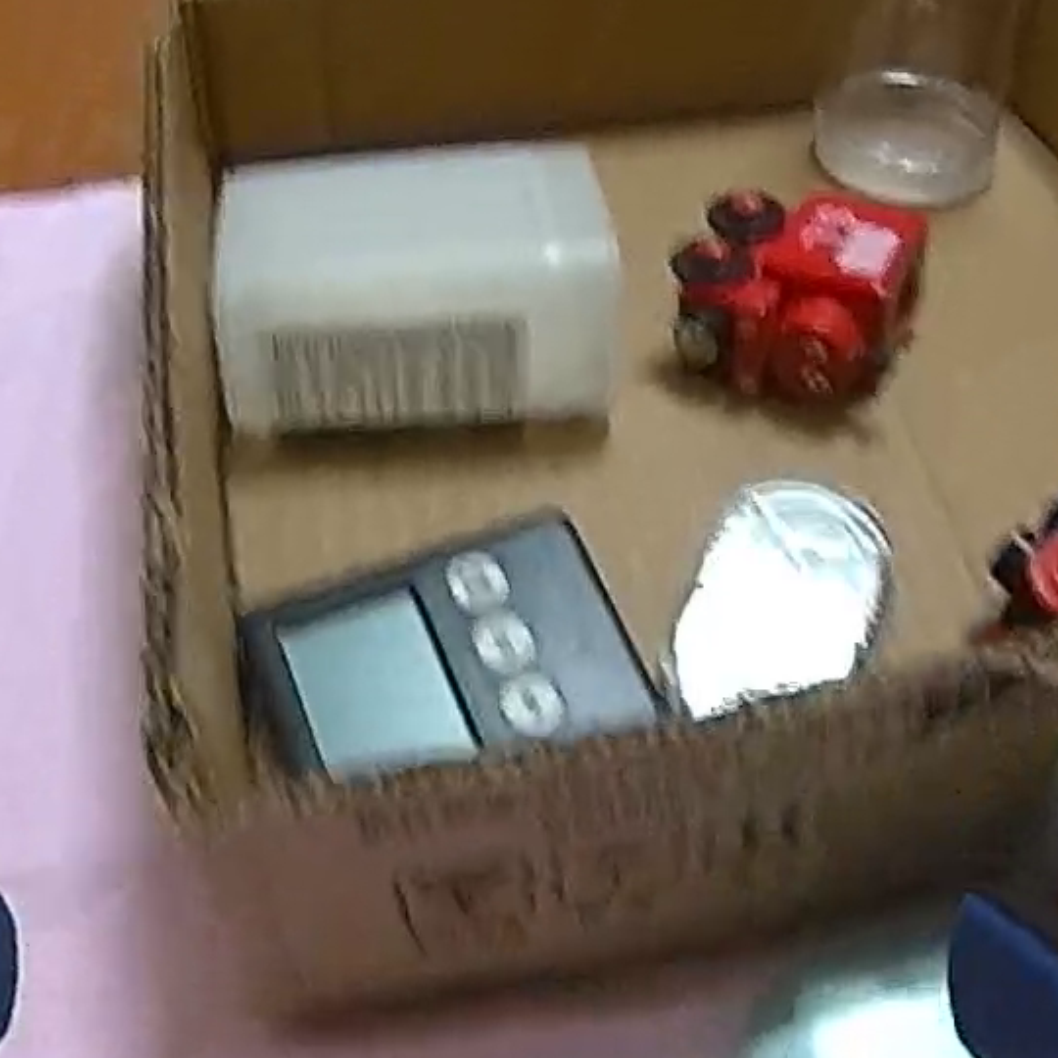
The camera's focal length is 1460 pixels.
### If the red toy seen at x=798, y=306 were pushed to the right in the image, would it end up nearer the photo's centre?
no

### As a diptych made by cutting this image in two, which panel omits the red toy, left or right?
left

